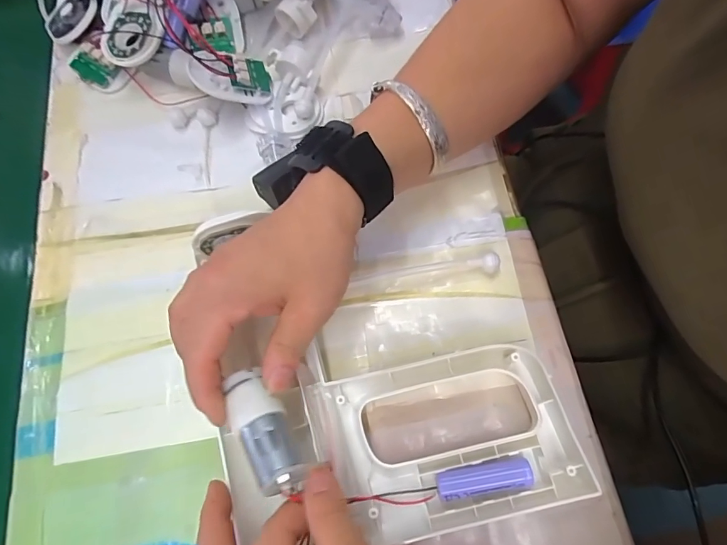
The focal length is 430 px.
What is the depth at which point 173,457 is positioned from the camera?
10.36 inches

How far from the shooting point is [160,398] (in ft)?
0.90

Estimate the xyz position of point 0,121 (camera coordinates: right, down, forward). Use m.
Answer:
(-0.318, -0.134, 0.395)

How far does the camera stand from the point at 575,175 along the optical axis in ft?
1.10

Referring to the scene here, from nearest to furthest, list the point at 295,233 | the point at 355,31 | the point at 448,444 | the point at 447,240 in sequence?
1. the point at 295,233
2. the point at 448,444
3. the point at 447,240
4. the point at 355,31

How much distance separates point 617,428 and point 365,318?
8.83 inches

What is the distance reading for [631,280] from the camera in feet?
0.95

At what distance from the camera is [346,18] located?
0.35 m

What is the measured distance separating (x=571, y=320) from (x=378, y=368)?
6.19 inches

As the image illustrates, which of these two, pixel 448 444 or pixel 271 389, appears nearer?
pixel 271 389

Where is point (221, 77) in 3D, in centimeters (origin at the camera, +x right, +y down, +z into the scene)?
(-10.0, -13.8, 30.9)

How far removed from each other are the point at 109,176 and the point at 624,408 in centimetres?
42.1

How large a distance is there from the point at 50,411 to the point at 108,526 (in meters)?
0.08

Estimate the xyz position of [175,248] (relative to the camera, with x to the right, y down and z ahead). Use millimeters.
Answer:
(-131, -17, 309)

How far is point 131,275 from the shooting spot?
304mm

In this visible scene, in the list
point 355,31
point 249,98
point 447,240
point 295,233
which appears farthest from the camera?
point 355,31

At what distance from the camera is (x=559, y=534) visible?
23.2 cm

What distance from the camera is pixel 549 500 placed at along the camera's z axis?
21.4cm

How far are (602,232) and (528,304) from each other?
90mm

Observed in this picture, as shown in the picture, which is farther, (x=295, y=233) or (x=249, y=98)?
(x=249, y=98)

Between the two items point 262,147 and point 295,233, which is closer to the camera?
point 295,233

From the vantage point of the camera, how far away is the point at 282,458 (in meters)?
0.20

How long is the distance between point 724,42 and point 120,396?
357mm
